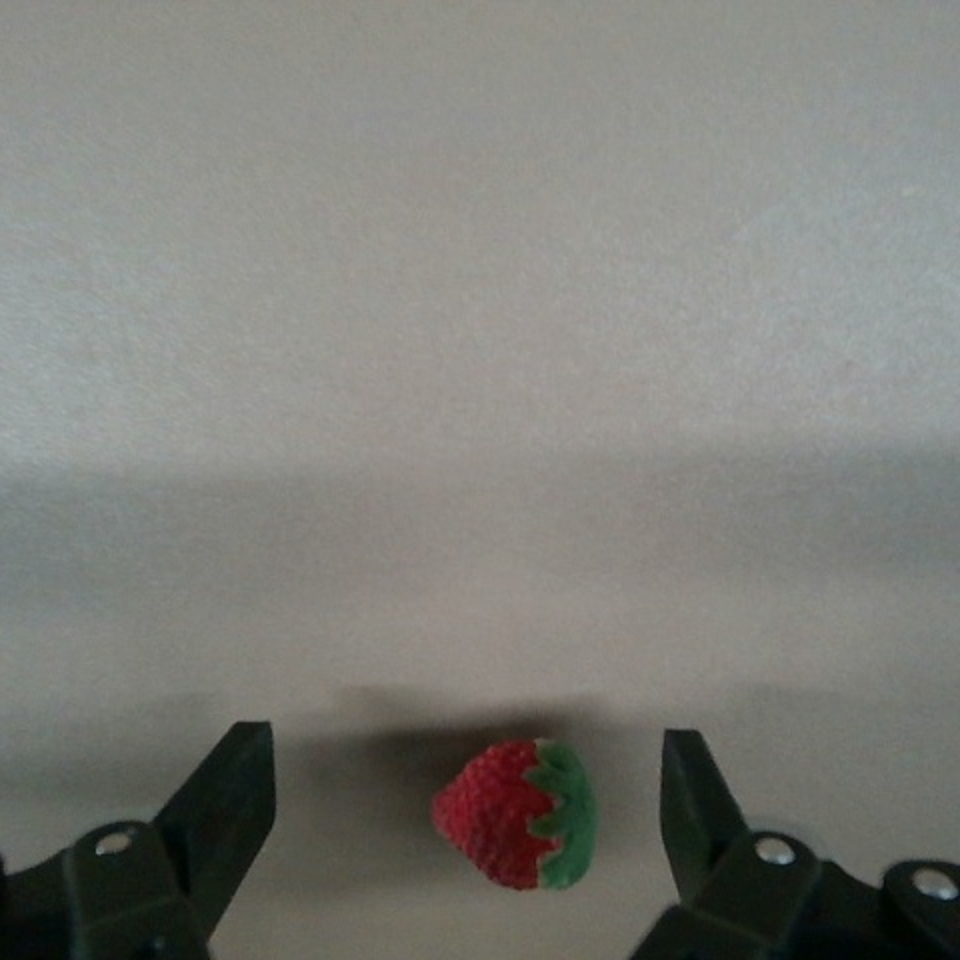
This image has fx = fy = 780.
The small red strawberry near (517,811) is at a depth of 15 cm.
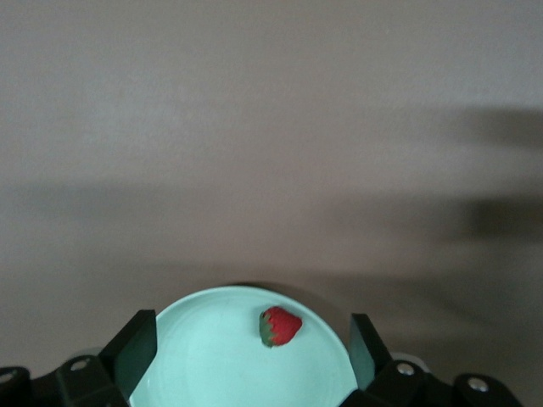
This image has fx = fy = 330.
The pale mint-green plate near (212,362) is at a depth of 30 cm.
